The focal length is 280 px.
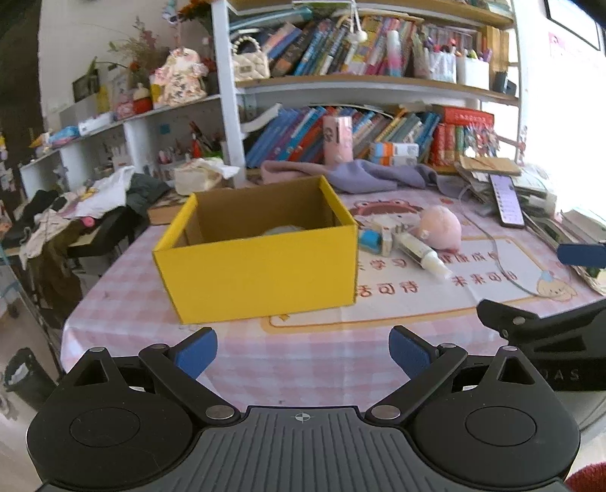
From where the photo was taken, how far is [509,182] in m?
0.57

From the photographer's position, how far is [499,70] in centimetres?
59.7

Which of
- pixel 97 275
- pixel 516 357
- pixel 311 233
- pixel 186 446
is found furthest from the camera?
pixel 97 275

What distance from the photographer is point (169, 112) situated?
0.95 metres

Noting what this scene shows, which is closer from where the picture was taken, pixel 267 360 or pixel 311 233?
pixel 311 233

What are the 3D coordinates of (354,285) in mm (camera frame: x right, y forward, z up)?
(64, 354, -30)

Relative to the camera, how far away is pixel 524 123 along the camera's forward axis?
634 millimetres

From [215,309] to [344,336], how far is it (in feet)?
0.54

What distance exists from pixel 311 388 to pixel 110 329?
1.027ft

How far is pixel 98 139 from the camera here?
3.197ft

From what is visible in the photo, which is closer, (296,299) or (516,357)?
(516,357)

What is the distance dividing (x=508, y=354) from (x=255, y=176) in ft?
2.75

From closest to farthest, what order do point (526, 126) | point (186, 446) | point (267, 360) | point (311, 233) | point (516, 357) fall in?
point (186, 446) < point (516, 357) < point (311, 233) < point (267, 360) < point (526, 126)

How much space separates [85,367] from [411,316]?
0.35 meters

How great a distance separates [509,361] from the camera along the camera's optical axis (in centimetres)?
7.4

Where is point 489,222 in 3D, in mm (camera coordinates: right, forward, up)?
(434, 557, 92)

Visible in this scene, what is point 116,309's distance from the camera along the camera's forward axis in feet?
1.26

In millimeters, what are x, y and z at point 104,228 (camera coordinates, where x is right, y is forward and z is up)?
(-556, 640, 93)

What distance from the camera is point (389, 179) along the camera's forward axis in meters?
0.74

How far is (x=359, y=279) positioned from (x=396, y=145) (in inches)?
21.30

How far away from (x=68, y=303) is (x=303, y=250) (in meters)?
0.78

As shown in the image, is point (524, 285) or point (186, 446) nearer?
point (186, 446)

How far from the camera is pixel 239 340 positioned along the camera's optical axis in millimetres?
331
